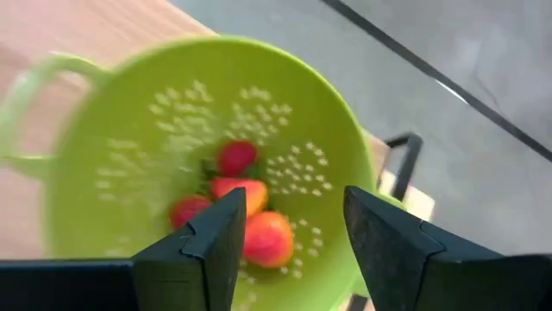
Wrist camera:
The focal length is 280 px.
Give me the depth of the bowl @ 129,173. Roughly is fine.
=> 16 cm
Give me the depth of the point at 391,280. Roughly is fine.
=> 7 cm
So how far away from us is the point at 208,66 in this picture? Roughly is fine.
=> 15 cm
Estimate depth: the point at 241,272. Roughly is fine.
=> 17 cm
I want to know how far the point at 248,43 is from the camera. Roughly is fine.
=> 14 cm
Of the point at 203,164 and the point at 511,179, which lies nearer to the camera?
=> The point at 203,164
